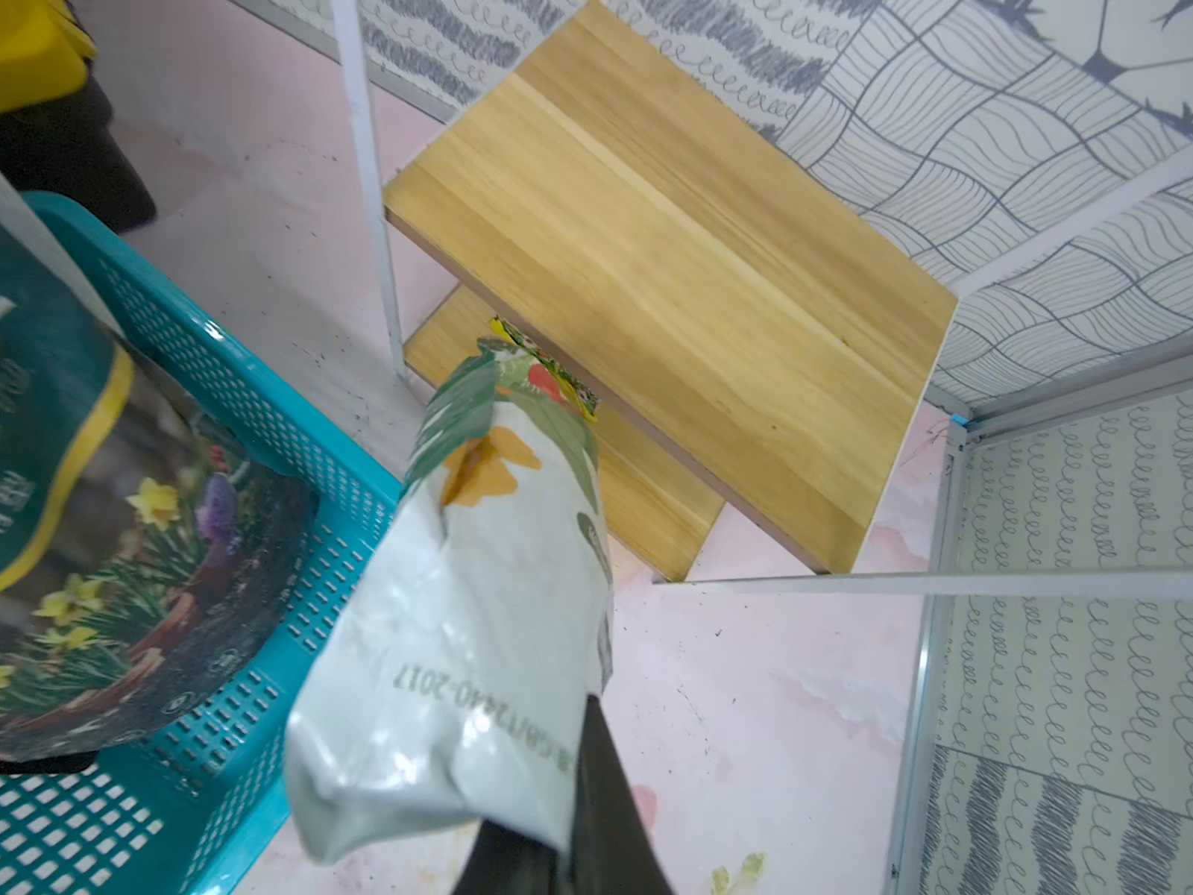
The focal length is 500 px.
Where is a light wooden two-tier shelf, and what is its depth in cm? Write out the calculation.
Location: (683, 256)
Opposite edges: (445, 132), (880, 494)
Size in pixels = sqrt((880 - 445)**2 + (494 - 132)**2) = 566 px
True size ~ 29.4 cm
Depth = focal length * true size / size in pixels = 500 * 29.4 / 566 = 26.0 cm
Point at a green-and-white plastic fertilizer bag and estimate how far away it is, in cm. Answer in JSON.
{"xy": [463, 620], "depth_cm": 7.2}
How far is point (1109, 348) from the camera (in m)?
0.478
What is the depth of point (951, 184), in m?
0.420
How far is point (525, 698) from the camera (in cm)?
7.2
